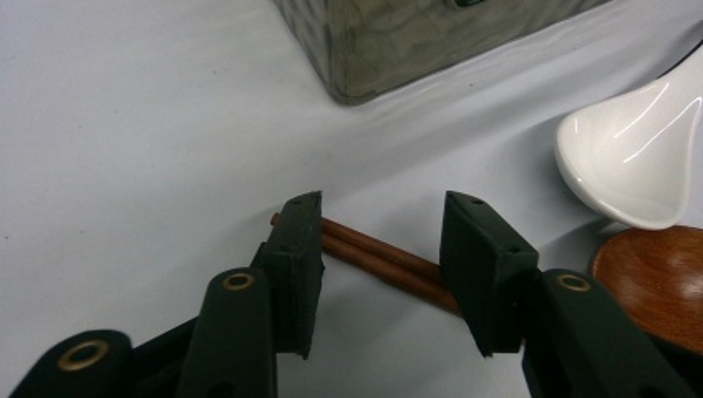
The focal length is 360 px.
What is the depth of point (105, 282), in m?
0.11
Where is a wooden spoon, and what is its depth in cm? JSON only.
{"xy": [654, 281], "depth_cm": 10.2}
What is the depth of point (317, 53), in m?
0.13
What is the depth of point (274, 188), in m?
0.12
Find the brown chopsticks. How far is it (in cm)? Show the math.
Location: (377, 256)
Edges: (385, 280), (399, 249)
Size in the image = sqrt((399 - 385)**2 + (280 - 249)**2) = 34 px
Actual size ~ 1.1 cm
Depth = focal length * actual size / size in the image = 360 * 1.1 / 34 = 11.6 cm
